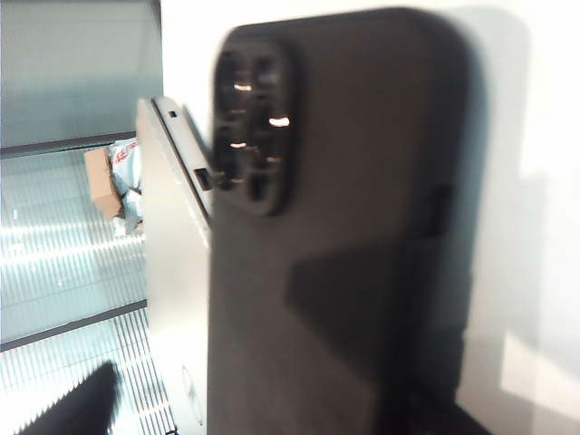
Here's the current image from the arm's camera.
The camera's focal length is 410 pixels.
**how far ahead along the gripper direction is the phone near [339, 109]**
1.6 cm

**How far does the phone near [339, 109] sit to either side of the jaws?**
Right 1.7 cm

